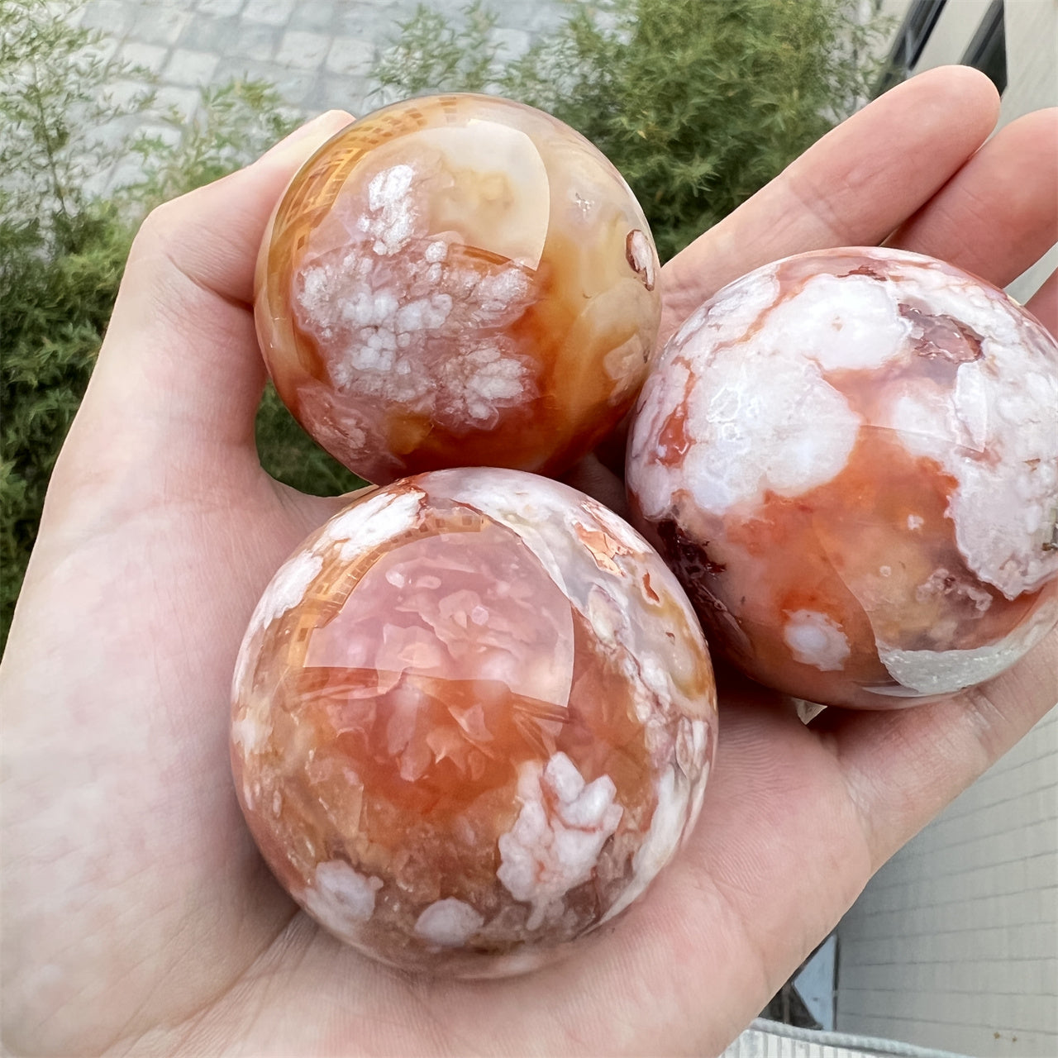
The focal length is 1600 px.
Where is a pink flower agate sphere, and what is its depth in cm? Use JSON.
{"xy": [473, 722], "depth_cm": 18.0}
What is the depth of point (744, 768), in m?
0.228
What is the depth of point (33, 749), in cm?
21.0
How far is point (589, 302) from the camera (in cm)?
20.5
